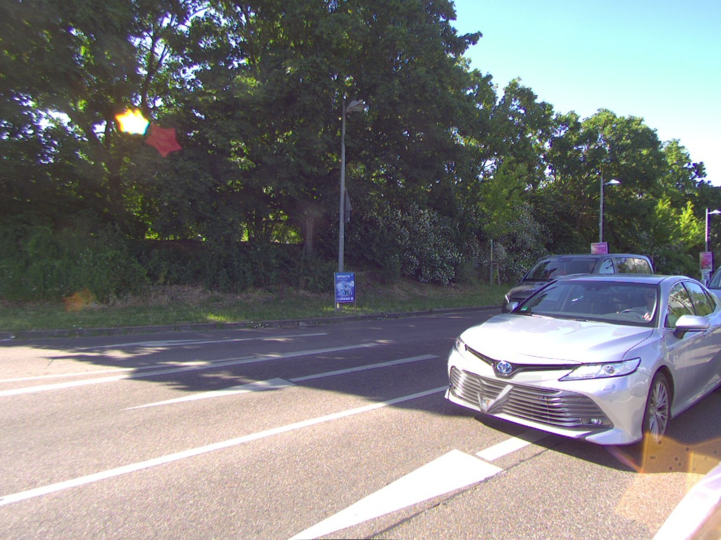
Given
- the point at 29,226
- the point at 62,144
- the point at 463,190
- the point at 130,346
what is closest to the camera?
the point at 130,346

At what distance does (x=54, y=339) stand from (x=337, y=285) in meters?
7.21

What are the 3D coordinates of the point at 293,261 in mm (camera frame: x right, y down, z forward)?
(-2461, -288, 16255)

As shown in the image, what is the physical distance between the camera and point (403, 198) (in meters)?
22.7

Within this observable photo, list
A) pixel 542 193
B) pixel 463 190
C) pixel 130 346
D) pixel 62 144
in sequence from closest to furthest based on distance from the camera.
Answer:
pixel 130 346 → pixel 62 144 → pixel 463 190 → pixel 542 193

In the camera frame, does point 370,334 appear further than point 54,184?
No

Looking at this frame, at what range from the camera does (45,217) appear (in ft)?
44.6

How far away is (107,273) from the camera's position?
480 inches

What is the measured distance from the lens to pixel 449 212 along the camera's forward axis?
81.8ft

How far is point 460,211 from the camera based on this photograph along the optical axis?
25.2 m

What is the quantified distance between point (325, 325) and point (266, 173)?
5159mm

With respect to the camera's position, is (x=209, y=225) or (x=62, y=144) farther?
(x=209, y=225)

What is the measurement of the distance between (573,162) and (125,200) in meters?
25.1

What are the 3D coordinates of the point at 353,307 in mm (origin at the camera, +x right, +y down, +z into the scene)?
(-219, 1113, 13742)

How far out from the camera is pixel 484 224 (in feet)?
75.3

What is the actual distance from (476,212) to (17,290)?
72.3 ft

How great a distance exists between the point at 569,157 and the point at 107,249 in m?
27.2

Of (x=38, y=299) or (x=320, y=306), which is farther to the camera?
(x=320, y=306)

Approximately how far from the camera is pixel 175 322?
10.4m

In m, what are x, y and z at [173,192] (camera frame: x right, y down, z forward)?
(-4.91, -1.95, 11.58)

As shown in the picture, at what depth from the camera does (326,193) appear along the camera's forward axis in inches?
570

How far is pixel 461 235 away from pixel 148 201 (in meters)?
14.5

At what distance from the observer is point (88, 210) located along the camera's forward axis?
1386cm
